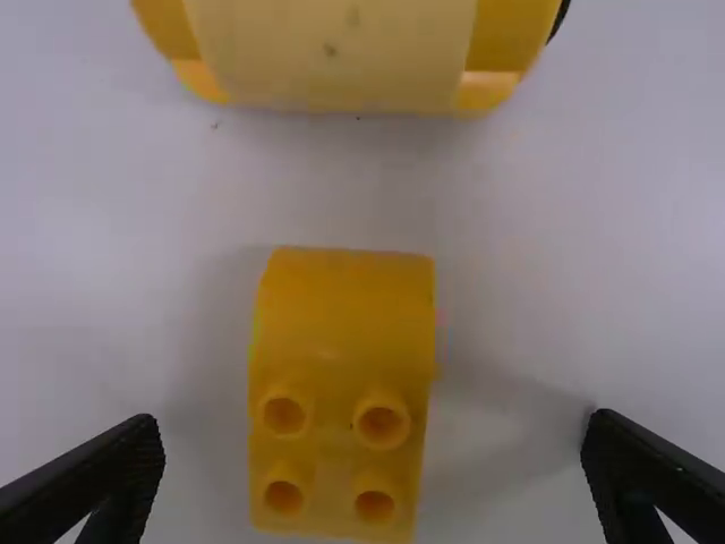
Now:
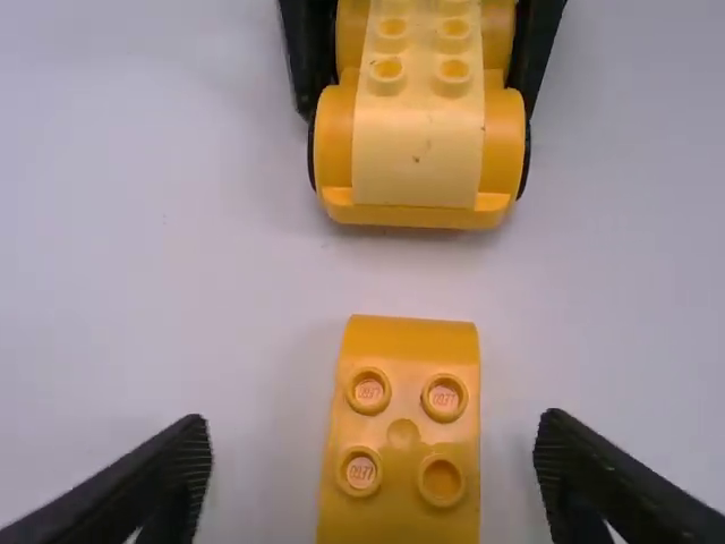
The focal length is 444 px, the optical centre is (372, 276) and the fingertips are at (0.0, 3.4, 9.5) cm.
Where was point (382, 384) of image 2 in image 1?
[301, 404]
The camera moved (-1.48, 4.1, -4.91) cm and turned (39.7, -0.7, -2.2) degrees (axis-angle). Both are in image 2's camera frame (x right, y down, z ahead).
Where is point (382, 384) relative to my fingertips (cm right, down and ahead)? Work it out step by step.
In image 1: (301, 404)
Lens distortion: small
Without the rotation = (301, 404) rotated by (-39.7, 0.7, 2.2) degrees = (242, 921)
Parallax in y = 921 − 384 = 537 px
Pixels from centre = 921 − 276 = 645 px
Depth = (focal length × move down − pixels from centre × move ahead) ÷ parallax = (444 × 4.1 − 645 × (-4.91)) ÷ 537 = (1820.4 − (-3166.95)) ÷ 537 = 4987.35 ÷ 537 = 9.3 cm
Right of the camera = (x − centre x) × depth ÷ focal length = (382 − 372) × 9.3 ÷ 444 = 0.2 cm
Down from the camera = (y − centre y) × depth ÷ focal length = (384 − 276) × 9.3 ÷ 444 = 2.3 cm
Offset = (right, down, depth) − fingertips = (0.2, 2.3, 9.3) − (0.0, 3.4, 9.5) = (0.2, -1.1, -0.2) cm
Between the fingers? maybe
